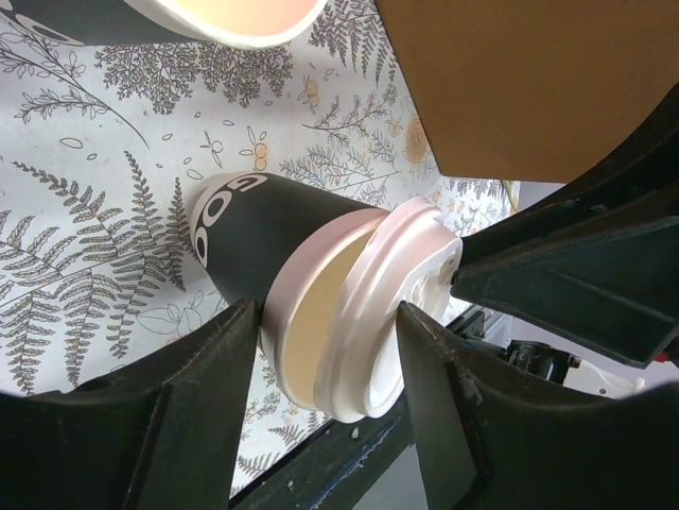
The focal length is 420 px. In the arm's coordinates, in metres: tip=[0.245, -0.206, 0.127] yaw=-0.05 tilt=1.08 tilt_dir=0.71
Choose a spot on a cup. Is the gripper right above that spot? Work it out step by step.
Cup: pixel (329, 262)
Going straight down, the gripper lands at: (327, 309)
Gap right in the picture ≈ -0.003 m
Gap up in the picture ≈ 0.018 m
Picture right, in the arm's axes = (cos(yaw), sin(yaw)) = (cos(-0.05), sin(-0.05)) = (0.999, -0.050)
Picture up, in the arm's axes = (-sin(yaw), cos(yaw)) = (0.050, 0.999)
Move = gap right × picture right + gap up × picture up = -0.003 × (0.999, -0.050) + 0.018 × (0.050, 0.999) = (-0.002, 0.018) m
New position = tip + move = (0.245, -0.206) + (-0.002, 0.018) = (0.243, -0.188) m
Distance to move = √((-0.002)² + 0.018²) = 0.018 m
Lined up (within 0.02 m)? 0.018 < 0.02, so yes
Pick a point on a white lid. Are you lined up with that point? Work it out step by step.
White lid: pixel (408, 260)
Going straight down, the gripper lands at: (327, 309)
Gap right in the picture ≈ 0.018 m
Gap up in the picture ≈ 0.018 m
Picture right, in the arm's axes = (cos(yaw), sin(yaw)) = (cos(-0.05), sin(-0.05)) = (0.999, -0.050)
Picture up, in the arm's axes = (-sin(yaw), cos(yaw)) = (0.050, 0.999)
Move = gap right × picture right + gap up × picture up = 0.018 × (0.999, -0.050) + 0.018 × (0.050, 0.999) = (0.019, 0.017) m
New position = tip + move = (0.245, -0.206) + (0.019, 0.017) = (0.264, -0.189) m
Distance to move = √(0.019² + 0.017²) = 0.025 m
Lined up (within 0.02 m)? 0.025 ≥ 0.02, so no
